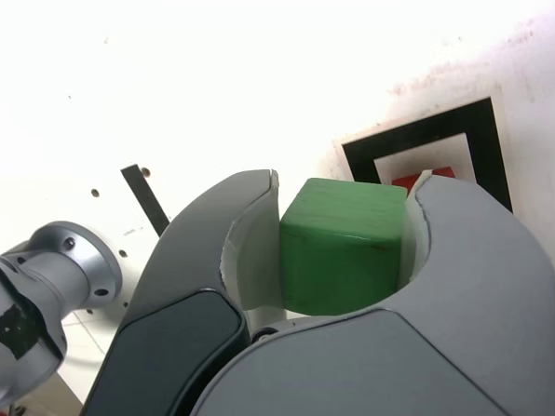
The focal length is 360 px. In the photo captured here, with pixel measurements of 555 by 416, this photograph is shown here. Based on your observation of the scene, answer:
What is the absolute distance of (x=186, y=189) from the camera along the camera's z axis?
311 millimetres

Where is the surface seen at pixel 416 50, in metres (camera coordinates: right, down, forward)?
(0.086, -0.097, 0.223)

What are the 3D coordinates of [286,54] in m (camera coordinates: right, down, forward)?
(0.006, -0.103, 0.243)

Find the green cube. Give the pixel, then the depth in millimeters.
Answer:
[342,246], 112 millimeters

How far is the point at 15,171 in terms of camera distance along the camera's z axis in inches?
13.93

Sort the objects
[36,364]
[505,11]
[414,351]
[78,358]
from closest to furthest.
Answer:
[414,351] < [505,11] < [36,364] < [78,358]

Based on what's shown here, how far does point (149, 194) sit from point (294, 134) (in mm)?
145

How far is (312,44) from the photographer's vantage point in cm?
23.7

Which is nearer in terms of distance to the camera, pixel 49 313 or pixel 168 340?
pixel 168 340

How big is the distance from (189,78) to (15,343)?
0.254m

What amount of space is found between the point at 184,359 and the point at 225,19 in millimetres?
238

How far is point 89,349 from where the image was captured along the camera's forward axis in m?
0.451

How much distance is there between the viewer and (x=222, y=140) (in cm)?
28.3

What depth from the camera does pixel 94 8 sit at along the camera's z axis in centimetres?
26.3

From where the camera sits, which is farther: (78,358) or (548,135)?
(78,358)

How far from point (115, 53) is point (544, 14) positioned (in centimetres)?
28.2

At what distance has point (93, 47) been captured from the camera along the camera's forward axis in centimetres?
27.7

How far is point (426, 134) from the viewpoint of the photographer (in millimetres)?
243
